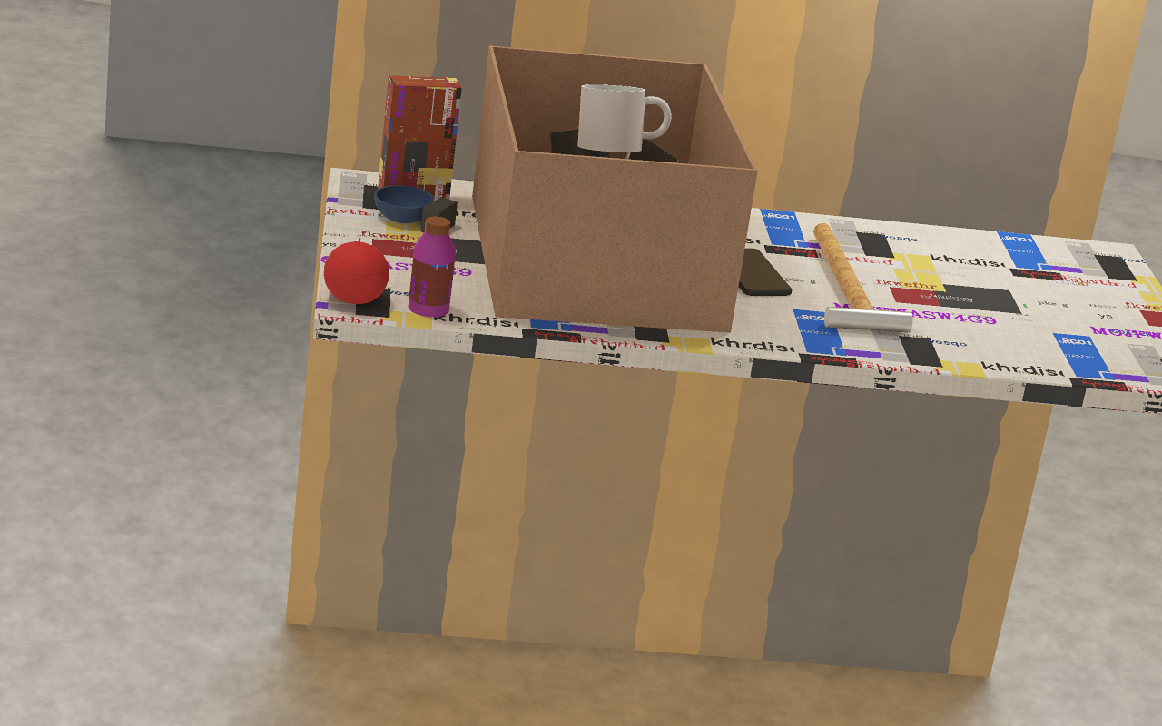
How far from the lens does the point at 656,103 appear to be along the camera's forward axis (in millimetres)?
3178

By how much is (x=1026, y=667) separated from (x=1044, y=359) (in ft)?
3.86

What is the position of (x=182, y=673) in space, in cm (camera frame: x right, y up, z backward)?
(-62.6, -48.9, -380.6)

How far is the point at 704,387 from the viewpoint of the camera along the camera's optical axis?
150.82 inches

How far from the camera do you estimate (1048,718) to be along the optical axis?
4.00m

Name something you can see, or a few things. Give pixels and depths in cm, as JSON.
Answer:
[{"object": "box", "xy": [420, 133], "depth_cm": 326.2}, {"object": "mug", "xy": [616, 118], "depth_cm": 313.9}]

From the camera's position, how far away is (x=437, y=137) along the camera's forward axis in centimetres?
327.0

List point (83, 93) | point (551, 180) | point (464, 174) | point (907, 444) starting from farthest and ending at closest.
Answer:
point (83, 93) → point (907, 444) → point (464, 174) → point (551, 180)

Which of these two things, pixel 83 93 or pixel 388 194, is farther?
pixel 83 93

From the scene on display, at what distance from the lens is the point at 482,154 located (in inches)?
128.80

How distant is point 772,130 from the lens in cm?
365.0

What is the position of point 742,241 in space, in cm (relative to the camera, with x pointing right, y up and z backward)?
(20.0, 15.0, -300.5)

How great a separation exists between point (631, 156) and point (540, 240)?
11.44 inches

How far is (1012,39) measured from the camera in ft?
11.84

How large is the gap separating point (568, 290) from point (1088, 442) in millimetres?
2256

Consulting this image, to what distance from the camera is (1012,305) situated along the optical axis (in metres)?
3.26

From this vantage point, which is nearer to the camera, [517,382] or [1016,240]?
[1016,240]

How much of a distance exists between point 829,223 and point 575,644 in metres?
0.95
